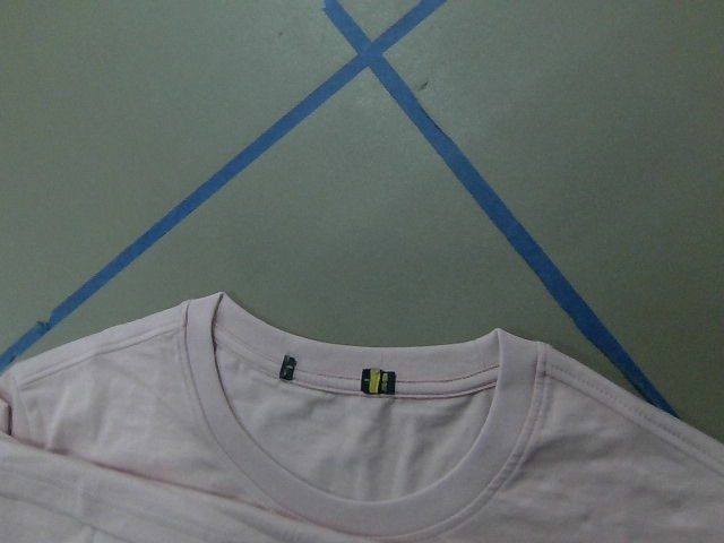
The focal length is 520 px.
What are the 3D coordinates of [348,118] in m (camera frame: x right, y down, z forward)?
(-0.008, -0.086, 0.296)

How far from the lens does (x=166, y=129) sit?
33.3 centimetres

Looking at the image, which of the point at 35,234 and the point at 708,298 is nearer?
the point at 708,298

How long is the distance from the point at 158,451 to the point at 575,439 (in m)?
0.22

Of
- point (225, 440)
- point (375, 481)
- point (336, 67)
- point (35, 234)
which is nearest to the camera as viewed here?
point (375, 481)

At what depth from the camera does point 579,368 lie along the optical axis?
23.7cm

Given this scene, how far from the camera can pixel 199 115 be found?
327mm

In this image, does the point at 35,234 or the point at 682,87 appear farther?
the point at 35,234

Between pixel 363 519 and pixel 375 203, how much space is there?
16.0 cm

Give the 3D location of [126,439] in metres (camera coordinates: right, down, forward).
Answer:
(-0.137, 0.098, 0.301)

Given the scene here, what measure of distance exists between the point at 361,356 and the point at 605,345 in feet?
0.38

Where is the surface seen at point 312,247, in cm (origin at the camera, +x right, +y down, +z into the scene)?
(-2.8, -1.2, 28.9)

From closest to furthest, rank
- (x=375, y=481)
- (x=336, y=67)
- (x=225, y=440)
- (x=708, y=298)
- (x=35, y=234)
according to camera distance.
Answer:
1. (x=708, y=298)
2. (x=375, y=481)
3. (x=225, y=440)
4. (x=336, y=67)
5. (x=35, y=234)

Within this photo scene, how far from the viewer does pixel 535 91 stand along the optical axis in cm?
26.7

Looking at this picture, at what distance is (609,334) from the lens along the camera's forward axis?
23.8cm

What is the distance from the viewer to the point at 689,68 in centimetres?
24.8

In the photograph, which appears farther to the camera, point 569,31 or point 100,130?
point 100,130

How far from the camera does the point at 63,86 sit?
14.39 inches

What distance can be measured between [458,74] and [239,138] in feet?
0.44

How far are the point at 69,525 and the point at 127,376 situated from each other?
92 mm

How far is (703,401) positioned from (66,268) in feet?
1.18

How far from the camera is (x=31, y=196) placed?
0.35 m

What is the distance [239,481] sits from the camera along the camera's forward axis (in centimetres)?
27.6
